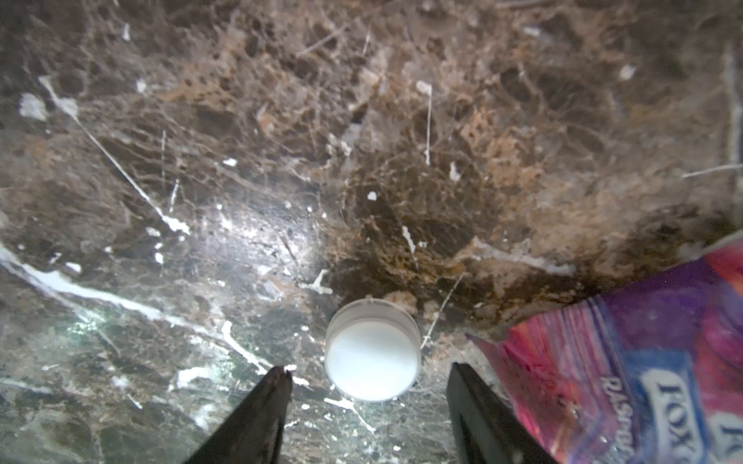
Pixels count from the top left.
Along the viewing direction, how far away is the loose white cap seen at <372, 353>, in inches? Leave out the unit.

4

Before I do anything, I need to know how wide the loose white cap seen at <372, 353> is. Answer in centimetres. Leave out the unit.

4

